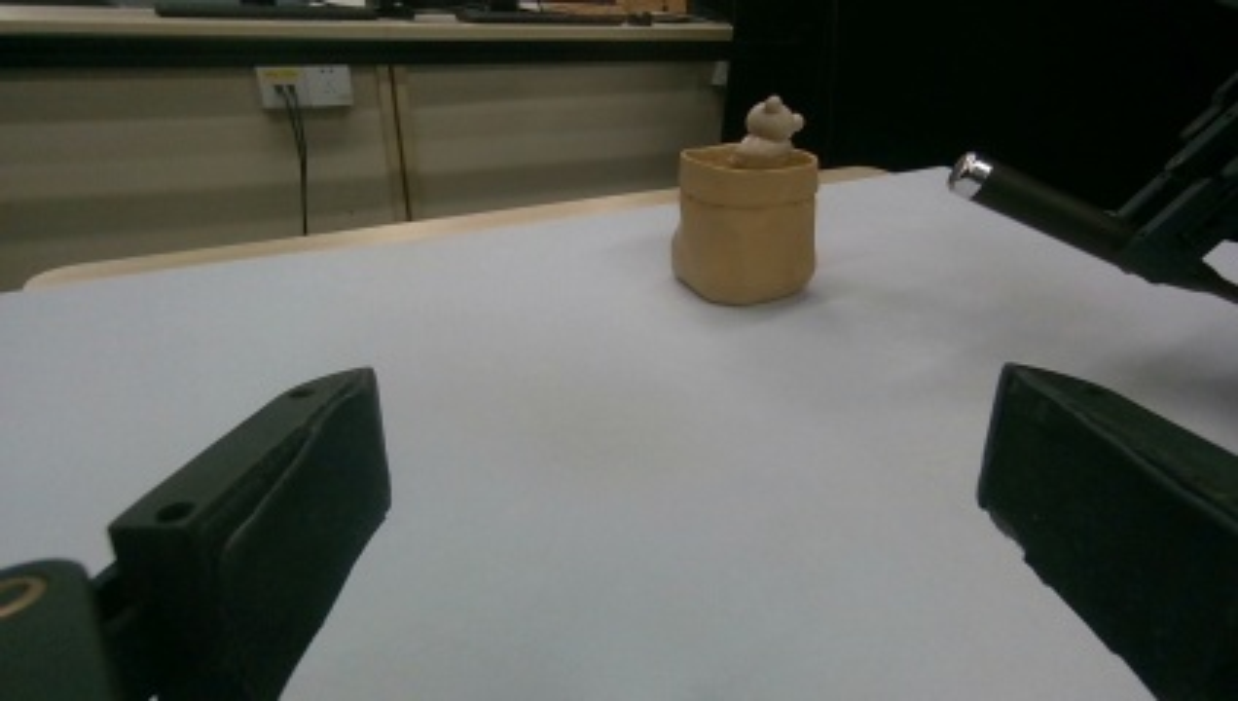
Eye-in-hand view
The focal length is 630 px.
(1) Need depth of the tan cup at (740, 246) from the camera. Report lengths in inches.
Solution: 13.3 inches from the camera.
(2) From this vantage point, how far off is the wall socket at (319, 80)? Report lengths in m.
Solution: Roughly 1.284 metres from the viewpoint.
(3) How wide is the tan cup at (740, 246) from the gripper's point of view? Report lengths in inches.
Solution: My estimate is 2.9 inches.
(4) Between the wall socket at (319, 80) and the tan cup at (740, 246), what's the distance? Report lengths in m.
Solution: My estimate is 1.264 metres.
